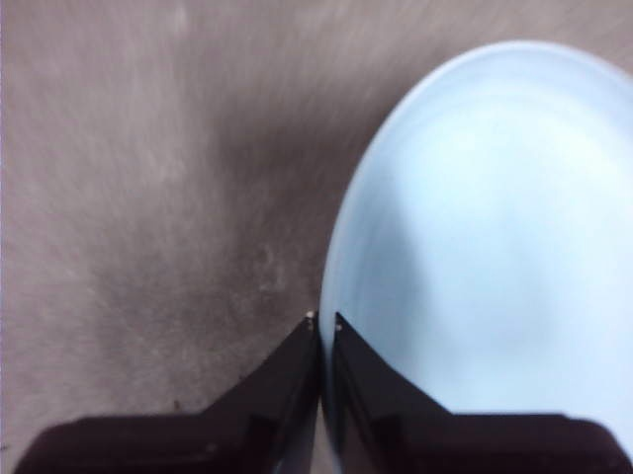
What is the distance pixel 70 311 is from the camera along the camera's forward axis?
0.692 ft

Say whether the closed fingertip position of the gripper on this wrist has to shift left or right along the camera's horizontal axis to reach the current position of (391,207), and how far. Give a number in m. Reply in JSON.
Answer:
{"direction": "right", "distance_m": 0.023}

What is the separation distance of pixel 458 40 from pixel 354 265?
6.48 inches

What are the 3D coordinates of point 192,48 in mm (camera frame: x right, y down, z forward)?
(-73, -105, 249)

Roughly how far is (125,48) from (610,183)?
0.838 ft

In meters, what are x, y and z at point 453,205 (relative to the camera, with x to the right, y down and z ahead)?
(0.050, -0.013, 0.176)

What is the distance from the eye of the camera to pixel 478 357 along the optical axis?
176mm

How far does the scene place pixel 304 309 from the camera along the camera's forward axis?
210 millimetres

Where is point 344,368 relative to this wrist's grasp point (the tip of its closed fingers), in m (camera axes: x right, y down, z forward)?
(0.003, -0.002, -0.027)

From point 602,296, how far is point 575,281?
0.051 ft

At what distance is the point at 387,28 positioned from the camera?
253 mm

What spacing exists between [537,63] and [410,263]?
0.09 m

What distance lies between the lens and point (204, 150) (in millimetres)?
233

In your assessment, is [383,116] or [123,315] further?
[383,116]

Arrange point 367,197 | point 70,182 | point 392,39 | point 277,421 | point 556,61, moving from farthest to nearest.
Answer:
point 392,39
point 70,182
point 556,61
point 367,197
point 277,421

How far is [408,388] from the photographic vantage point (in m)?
0.09

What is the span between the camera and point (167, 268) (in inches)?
8.51

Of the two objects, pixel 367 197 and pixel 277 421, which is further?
pixel 367 197

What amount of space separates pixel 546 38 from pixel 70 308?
0.28 m

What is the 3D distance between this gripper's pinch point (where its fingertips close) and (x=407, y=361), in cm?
5.4

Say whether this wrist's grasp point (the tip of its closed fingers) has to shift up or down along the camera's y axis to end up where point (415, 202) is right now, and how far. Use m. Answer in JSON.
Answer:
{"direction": "up", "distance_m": 0.043}

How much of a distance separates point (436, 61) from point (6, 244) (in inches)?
9.44

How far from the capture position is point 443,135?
172 millimetres

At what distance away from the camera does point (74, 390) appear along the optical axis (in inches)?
7.93

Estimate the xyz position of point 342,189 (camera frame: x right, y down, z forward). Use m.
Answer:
(0.009, -0.025, 0.226)

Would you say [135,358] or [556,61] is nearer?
[556,61]

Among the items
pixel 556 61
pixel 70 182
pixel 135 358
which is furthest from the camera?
pixel 70 182
